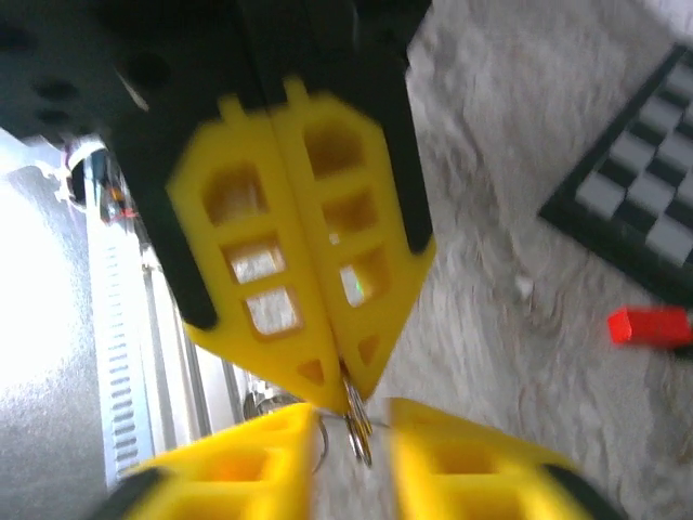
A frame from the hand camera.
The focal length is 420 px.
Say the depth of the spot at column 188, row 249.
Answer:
7.1 centimetres.
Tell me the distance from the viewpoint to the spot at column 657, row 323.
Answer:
39.5 centimetres.
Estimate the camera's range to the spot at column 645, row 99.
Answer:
51.5 centimetres.
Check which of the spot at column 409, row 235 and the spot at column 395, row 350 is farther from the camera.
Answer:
The spot at column 395, row 350.
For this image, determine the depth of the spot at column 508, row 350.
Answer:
40.8 centimetres.
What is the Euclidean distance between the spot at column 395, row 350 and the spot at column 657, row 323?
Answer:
24.8 centimetres.
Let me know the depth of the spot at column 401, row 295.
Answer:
8.6 centimetres.
